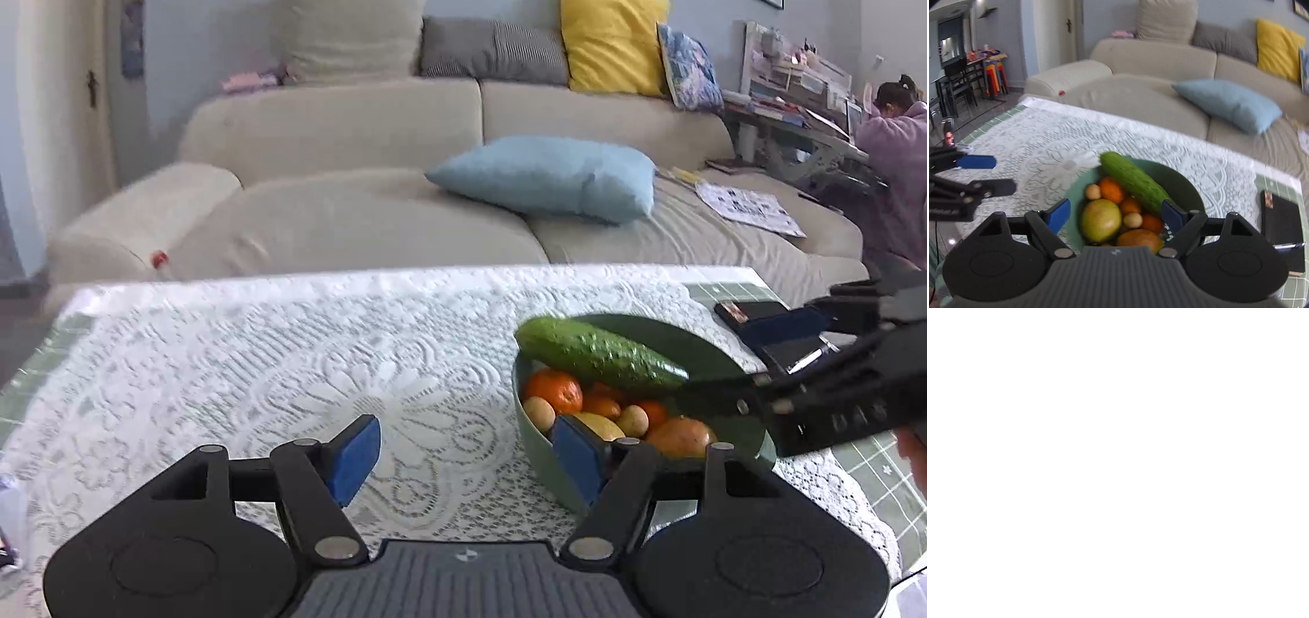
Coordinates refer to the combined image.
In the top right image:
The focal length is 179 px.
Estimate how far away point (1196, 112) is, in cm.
66.1
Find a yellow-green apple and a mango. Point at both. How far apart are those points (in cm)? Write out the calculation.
Yellow-green apple: pixel (1101, 219), depth ≈ 23.8 cm
Mango: pixel (1139, 239), depth ≈ 21.3 cm
Gap in the image plane ≈ 5.5 cm
Depth gap = 23.8 − 21.3 = 2.5 cm
Total distance = √(gap in the image plane² + depth gap²) = √(5.5² + 2.5²) = 6.0 cm
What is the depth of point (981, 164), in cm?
18.8
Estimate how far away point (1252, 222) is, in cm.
26.9
